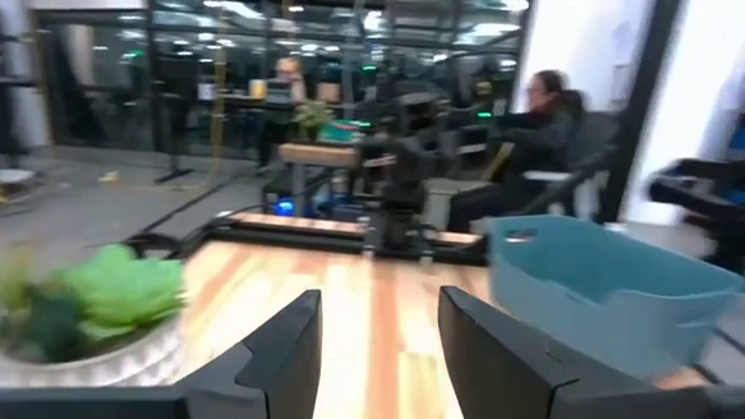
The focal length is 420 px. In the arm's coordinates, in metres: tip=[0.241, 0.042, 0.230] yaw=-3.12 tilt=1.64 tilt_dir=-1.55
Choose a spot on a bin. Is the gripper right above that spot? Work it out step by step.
Bin: pixel (626, 299)
Where the gripper would land: below the image
Gap right in the image ≈ 0.302 m
Gap up in the image ≈ 0.300 m
Image right, in the arm's axes = (cos(yaw), sin(yaw)) = (cos(-3.12), sin(-3.12)) = (-1.000, -0.022)
Image up, in the arm's axes = (-sin(yaw), cos(yaw)) = (0.022, -1.000)
Move = gap right * image right + gap up * image up = 0.302 * (-1.000, -0.022) + 0.300 * (0.022, -1.000) = (-0.295, -0.307) m
New position = tip + move = (0.241, 0.042) + (-0.295, -0.307) = (-0.054, -0.265) m
Length of the move = sqrt((-0.295)^2 + (-0.307)^2) = 0.426 m
Lined up (within 0.02 m)? 0.426 >= 0.02, so no
